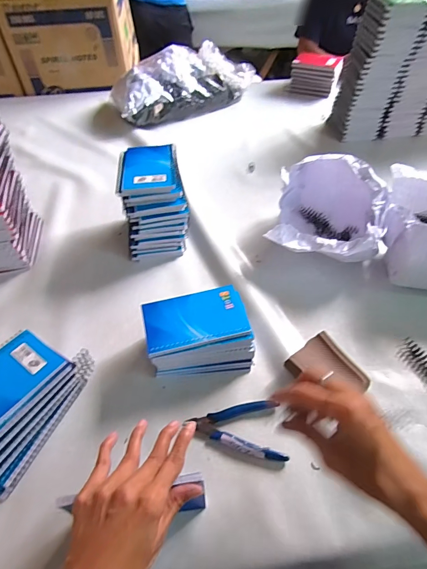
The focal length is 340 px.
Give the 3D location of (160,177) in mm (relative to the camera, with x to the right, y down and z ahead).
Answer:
(-84, -170, 548)

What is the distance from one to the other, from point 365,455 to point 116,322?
1.292 feet

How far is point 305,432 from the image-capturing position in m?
0.314

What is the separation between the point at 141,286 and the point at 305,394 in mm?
368

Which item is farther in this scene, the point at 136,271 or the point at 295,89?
the point at 295,89

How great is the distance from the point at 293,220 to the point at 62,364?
48.5 cm

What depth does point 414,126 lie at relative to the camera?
895mm

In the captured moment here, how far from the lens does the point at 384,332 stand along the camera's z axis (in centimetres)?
50.7

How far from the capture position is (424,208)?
611 millimetres

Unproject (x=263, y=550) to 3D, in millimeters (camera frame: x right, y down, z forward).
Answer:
(51, 267, 346)

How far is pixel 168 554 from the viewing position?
1.102 feet

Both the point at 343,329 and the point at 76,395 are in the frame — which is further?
the point at 343,329

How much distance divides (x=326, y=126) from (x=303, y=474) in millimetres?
897

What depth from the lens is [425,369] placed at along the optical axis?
46.5 centimetres

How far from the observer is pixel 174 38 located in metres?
2.235

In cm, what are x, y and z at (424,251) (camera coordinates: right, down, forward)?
(30.6, -4.7, 49.8)

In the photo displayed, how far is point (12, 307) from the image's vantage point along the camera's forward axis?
55.9 centimetres

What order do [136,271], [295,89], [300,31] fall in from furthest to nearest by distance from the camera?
[300,31] > [295,89] > [136,271]

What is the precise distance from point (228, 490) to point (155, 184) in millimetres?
431

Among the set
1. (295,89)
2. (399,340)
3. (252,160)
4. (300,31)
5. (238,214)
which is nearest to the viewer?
(399,340)

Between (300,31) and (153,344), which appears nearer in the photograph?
(153,344)

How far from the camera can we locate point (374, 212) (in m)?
0.558

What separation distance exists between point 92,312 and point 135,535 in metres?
0.353
